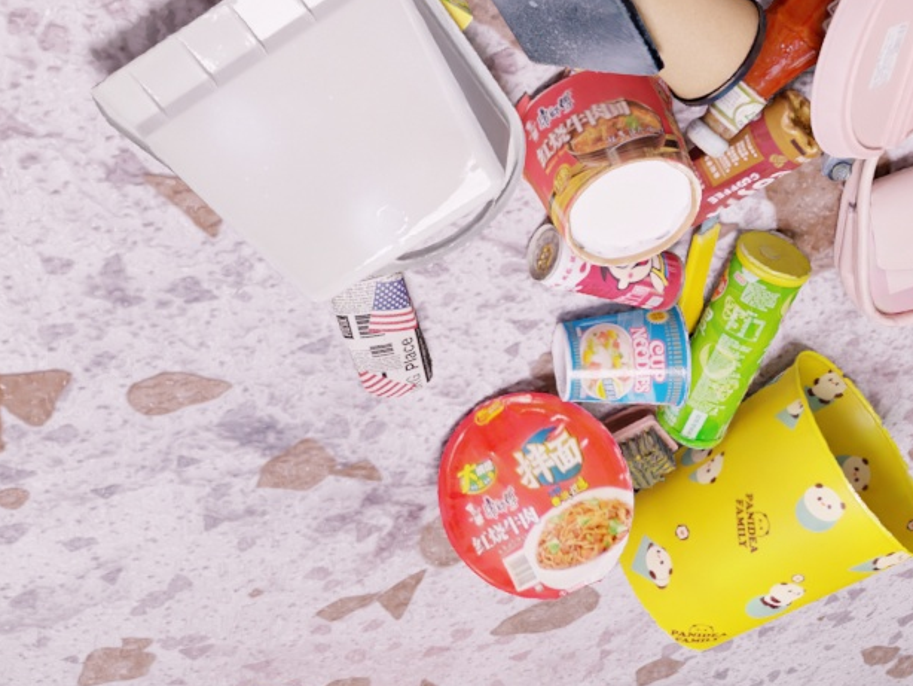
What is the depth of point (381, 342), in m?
1.113
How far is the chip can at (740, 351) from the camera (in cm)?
126.1
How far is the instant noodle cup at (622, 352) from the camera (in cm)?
122.6
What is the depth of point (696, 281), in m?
1.228
